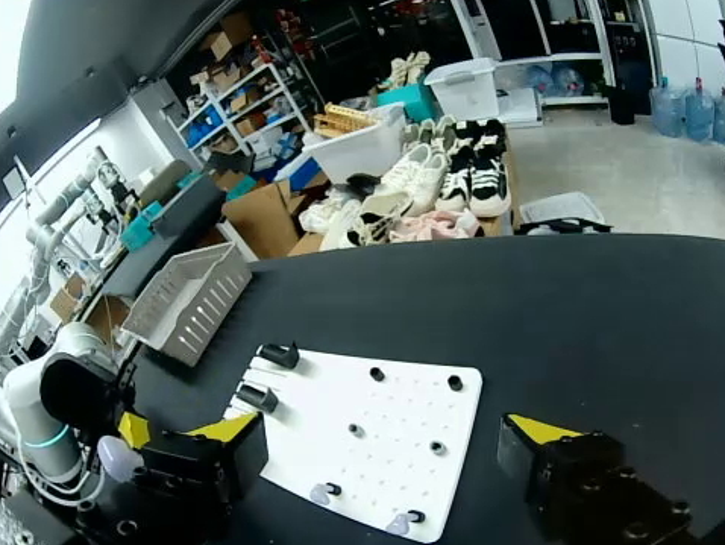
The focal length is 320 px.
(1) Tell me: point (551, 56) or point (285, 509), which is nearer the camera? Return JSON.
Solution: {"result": "point (285, 509)"}
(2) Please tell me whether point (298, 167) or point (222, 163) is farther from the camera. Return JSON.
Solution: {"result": "point (222, 163)"}
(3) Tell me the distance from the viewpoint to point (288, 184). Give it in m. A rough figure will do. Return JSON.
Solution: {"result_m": 2.1}
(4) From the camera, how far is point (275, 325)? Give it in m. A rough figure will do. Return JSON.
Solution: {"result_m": 0.5}
